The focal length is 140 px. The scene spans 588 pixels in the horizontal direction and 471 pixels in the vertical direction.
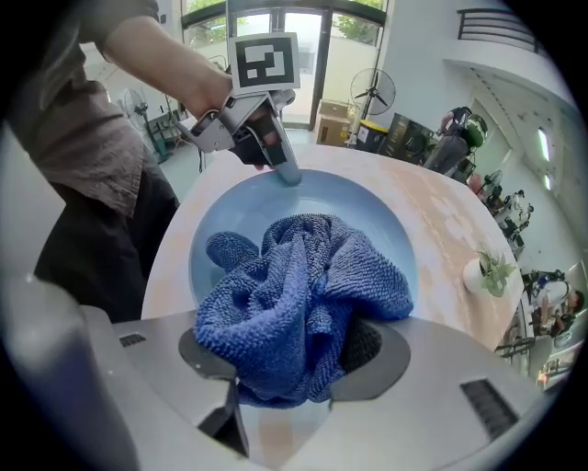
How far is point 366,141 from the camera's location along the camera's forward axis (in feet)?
6.022

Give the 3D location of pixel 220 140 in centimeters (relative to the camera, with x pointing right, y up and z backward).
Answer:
(-9.0, 11.4, -14.2)

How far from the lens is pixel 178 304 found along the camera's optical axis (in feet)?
0.389

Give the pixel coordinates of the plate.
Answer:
[240, 216]

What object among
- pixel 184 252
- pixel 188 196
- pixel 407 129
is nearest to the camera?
pixel 184 252

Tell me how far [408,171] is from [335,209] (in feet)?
1.188

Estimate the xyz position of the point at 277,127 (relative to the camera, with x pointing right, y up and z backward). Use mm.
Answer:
(-19, 126, -142)

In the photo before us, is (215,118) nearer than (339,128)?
Yes

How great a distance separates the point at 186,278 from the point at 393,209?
346mm

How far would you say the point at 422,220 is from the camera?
0.727ft

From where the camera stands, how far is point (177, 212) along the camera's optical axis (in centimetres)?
19.1

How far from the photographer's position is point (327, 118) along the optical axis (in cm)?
176.4

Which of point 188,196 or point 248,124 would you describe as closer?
point 248,124

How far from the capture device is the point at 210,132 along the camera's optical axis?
0.431 feet

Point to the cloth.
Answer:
[299, 299]

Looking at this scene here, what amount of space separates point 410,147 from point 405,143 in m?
0.128

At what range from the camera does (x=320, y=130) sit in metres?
1.903

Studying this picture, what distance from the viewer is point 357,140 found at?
6.463 feet

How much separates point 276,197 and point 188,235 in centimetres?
14.0
